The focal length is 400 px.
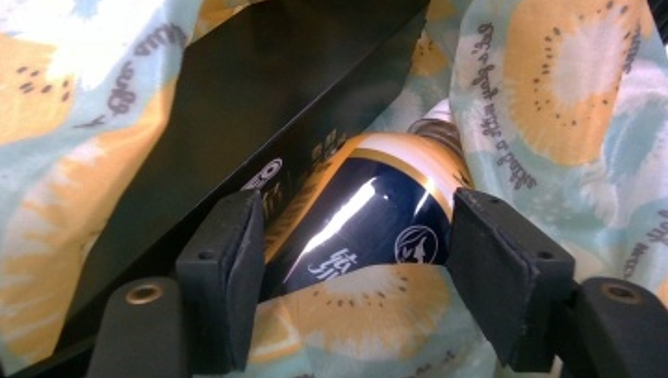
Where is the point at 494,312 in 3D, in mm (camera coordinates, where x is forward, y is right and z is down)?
(80, 31, 24)

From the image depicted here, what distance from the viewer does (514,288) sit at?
7.2 cm

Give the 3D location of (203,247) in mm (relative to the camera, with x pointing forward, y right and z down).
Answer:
(73, -24, 11)

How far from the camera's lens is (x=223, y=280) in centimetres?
6.7

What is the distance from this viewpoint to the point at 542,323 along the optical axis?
7.0 centimetres

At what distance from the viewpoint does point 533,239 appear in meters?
0.07

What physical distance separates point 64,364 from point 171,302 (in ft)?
0.07

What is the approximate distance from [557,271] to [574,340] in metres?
0.01

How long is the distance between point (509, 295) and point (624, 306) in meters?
0.02

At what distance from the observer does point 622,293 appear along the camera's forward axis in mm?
66

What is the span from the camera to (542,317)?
0.228 feet

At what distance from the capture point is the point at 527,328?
0.230 feet

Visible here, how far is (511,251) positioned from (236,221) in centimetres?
5.3

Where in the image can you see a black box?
[269, 112]

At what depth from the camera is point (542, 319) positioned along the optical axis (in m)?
0.07
